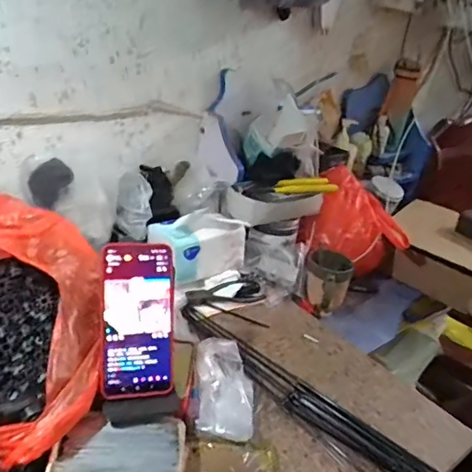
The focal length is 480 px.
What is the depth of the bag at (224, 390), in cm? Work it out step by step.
Edge pixels: (225, 339), (224, 439)
True size across the line of sight ≈ 12.2 cm
Size in the image = √((225 - 224)² + (439 - 339)²) = 100 px
Distance = focal length · true size / size in the image = 480 · 12.2 / 100 = 58.6 cm
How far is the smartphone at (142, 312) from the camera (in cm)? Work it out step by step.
Edge pixels: (136, 242), (134, 398)
True size across the line of sight ≈ 16.9 cm
Size in the image = √((136 - 134)² + (398 - 242)²) = 156 px
Distance = focal length · true size / size in the image = 480 · 16.9 / 156 = 52.0 cm
